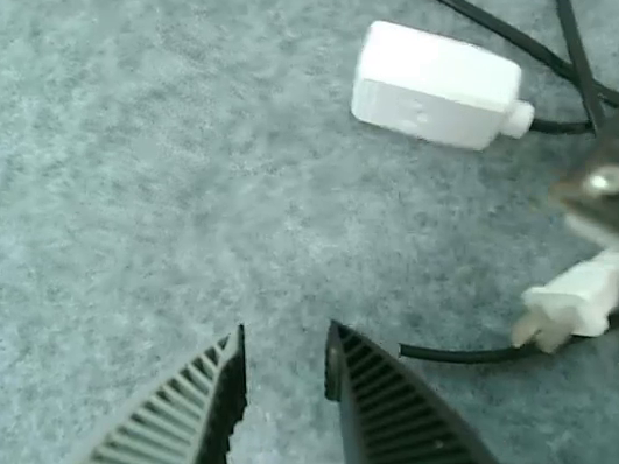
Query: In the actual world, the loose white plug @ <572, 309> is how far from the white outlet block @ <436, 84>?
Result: approx. 7.0 cm
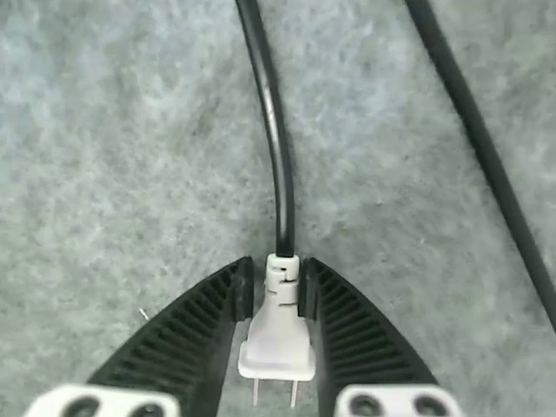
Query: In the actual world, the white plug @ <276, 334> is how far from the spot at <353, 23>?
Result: approx. 10.0 cm
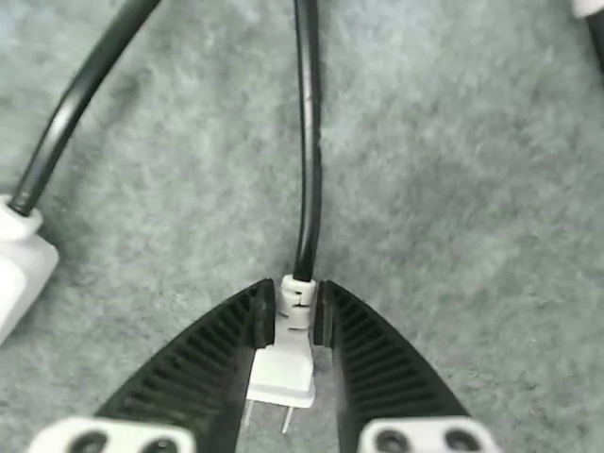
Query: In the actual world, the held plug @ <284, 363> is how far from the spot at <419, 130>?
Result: approx. 8.1 cm
